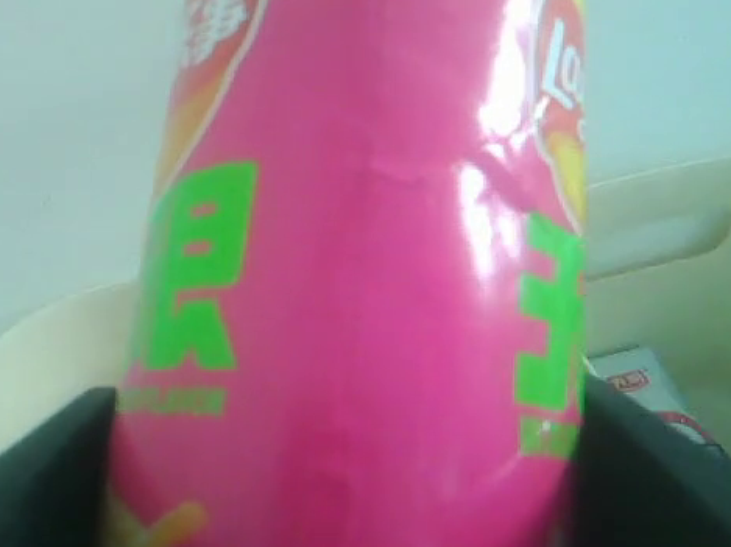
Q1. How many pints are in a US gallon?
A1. Eight pints

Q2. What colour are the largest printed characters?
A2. The largest printed characters are bright green.

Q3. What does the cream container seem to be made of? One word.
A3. Plastic

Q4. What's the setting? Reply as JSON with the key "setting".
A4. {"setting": "in or over a cream-coloured container, by a pale wall or surface"}

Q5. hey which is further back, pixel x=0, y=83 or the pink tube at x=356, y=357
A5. Pixel x=0, y=83.

